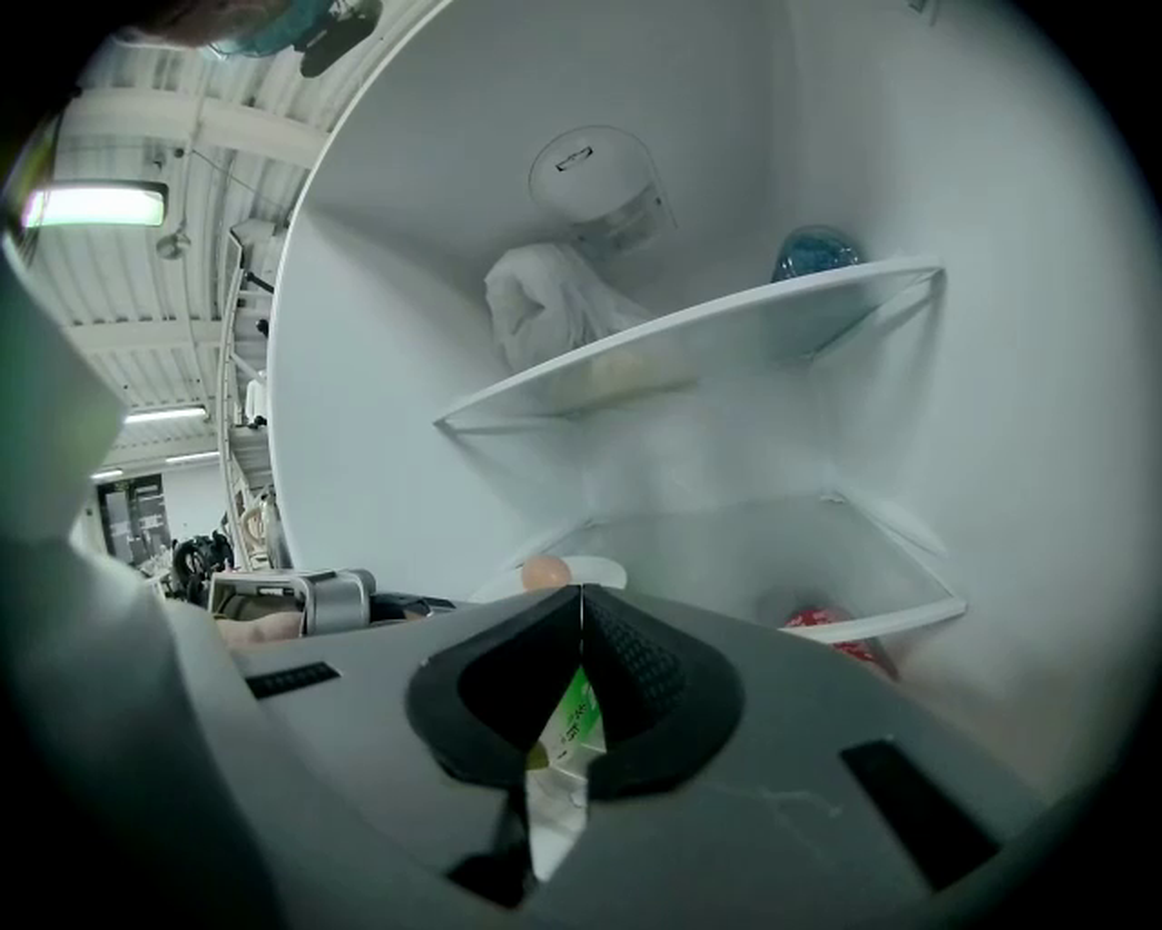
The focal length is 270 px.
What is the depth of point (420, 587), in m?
0.219
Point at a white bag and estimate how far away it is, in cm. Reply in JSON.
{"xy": [543, 300], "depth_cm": 28.2}
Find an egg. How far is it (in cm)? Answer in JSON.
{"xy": [543, 574], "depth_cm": 22.9}
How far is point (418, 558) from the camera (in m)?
0.223
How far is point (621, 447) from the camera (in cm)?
46.5
